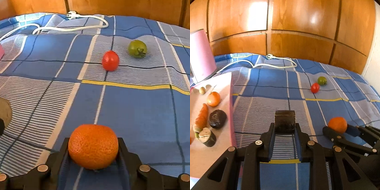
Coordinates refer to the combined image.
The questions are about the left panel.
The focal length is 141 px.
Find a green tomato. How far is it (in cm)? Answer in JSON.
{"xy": [137, 48], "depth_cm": 21.0}
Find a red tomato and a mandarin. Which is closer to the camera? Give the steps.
Red tomato: at (110, 60), depth ≈ 19.4 cm
Mandarin: at (93, 146), depth ≈ 9.1 cm
Compare the depths: 9.1 < 19.4
Answer: mandarin
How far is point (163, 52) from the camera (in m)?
0.216
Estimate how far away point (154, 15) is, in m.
0.352
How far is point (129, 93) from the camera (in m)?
0.175
